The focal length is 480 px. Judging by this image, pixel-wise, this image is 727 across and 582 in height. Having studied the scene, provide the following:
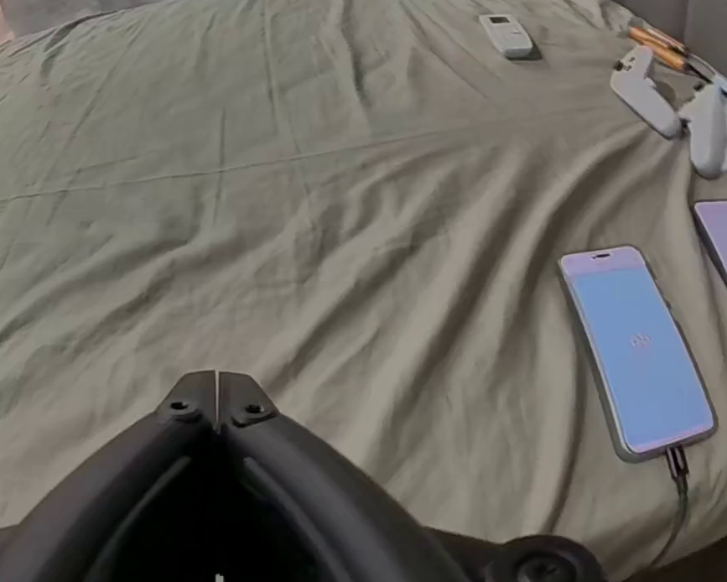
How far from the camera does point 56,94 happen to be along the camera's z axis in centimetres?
57.1

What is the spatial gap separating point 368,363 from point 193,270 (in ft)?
0.494

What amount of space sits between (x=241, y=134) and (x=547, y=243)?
316 mm

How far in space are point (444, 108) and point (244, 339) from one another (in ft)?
1.065

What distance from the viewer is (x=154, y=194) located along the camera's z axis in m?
0.403

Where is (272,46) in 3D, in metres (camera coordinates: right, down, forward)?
(-0.119, -0.351, 0.615)

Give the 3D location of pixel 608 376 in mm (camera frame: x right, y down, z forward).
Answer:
(151, 57, 275)

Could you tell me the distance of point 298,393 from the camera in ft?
0.922

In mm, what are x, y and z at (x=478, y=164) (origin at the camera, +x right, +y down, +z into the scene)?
(106, -106, 414)

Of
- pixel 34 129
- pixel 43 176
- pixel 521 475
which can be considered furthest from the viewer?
pixel 34 129

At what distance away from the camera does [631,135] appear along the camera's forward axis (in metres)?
0.431

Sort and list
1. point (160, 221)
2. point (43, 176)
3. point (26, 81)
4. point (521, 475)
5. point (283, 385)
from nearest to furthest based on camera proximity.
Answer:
point (521, 475) < point (283, 385) < point (160, 221) < point (43, 176) < point (26, 81)

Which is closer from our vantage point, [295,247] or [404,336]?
[404,336]

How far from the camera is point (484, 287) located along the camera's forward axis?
0.329 m

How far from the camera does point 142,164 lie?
0.433 m

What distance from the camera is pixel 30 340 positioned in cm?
29.2

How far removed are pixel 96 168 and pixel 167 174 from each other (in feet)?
0.308

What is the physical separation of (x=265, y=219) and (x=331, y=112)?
175mm

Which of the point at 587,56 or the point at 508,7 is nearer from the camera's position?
the point at 587,56

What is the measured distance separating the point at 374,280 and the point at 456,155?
16.4 cm

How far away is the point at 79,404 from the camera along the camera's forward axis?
0.867ft

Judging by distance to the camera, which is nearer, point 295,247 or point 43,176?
point 295,247

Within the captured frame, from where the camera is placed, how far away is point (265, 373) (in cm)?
29.0
